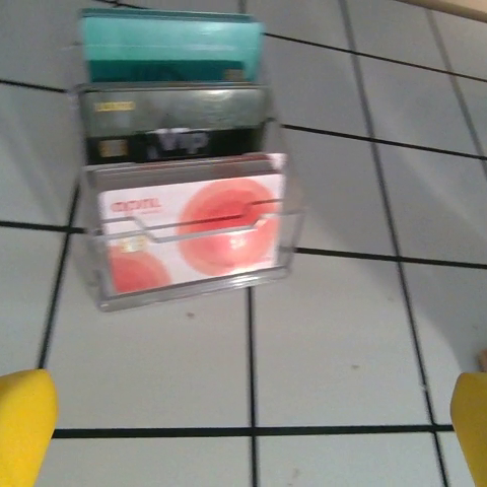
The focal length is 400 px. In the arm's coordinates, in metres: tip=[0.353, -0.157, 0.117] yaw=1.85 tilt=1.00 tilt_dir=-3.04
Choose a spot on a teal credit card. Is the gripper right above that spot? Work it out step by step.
Teal credit card: at (131, 46)
Where the gripper would land: (191, 431)
Gap right in the image ≈ -0.051 m
Gap up in the image ≈ 0.161 m
Image right, in the arm's axes = (cos(yaw), sin(yaw)) = (cos(1.85), sin(1.85)) = (-0.276, 0.961)
Image up, in the arm's axes = (-sin(yaw), cos(yaw)) = (-0.961, -0.276)
Move = gap right × image right + gap up × image up = -0.051 × (-0.276, 0.961) + 0.161 × (-0.961, -0.276) = (-0.141, -0.093) m
New position = tip + move = (0.353, -0.157) + (-0.141, -0.093) = (0.212, -0.250) m
Distance to move = √((-0.141)² + (-0.093)²) = 0.169 m
Lined up (within 0.02 m)? 0.169 ≥ 0.02, so no
